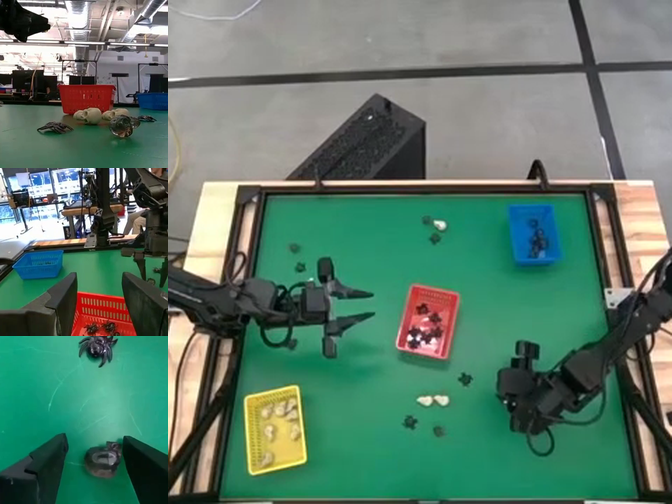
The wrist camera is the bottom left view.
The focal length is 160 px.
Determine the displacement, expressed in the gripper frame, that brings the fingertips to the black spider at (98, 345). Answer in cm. 0.3 cm right, then 6.1 cm up, then 3.4 cm forward
